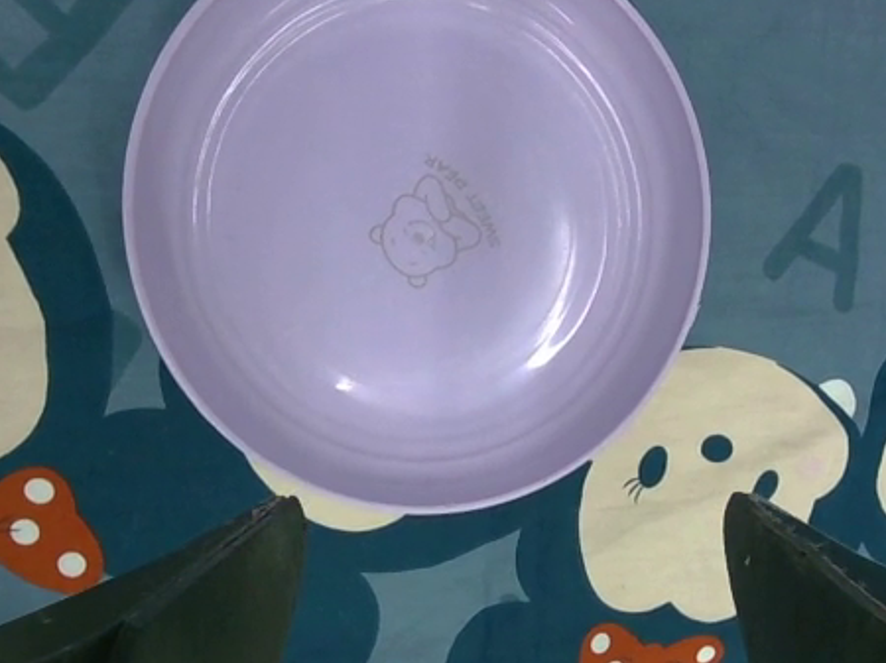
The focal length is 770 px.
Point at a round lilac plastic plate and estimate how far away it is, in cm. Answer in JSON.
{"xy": [418, 219], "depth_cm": 27.8}
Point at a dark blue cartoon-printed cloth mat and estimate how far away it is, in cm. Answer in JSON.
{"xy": [812, 239], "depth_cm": 32.5}
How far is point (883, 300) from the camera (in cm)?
34.3
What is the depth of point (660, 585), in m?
0.35
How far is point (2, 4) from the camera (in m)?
0.23
